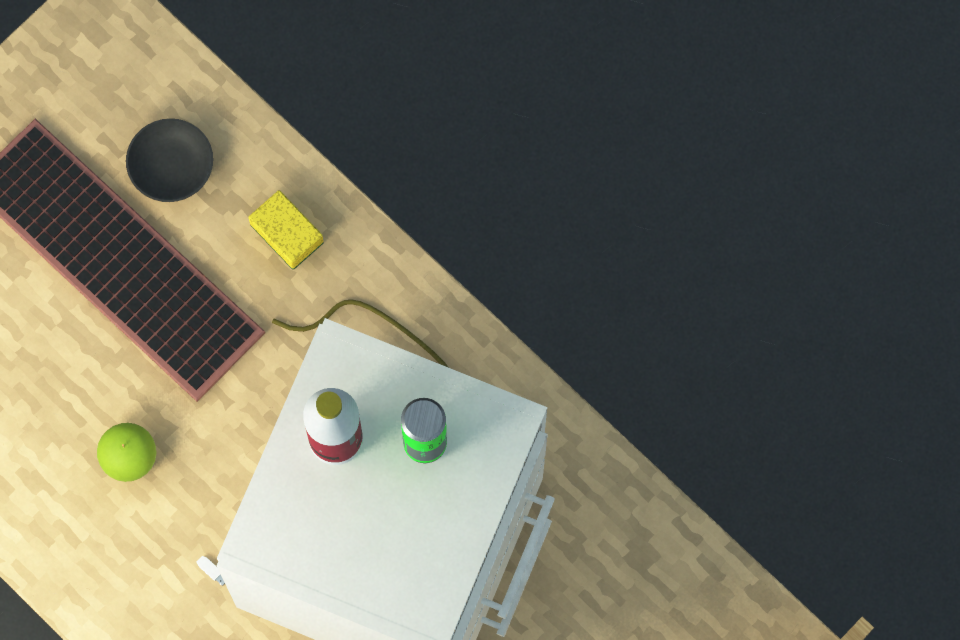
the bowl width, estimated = 12 centimetres.
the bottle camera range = 358 centimetres.
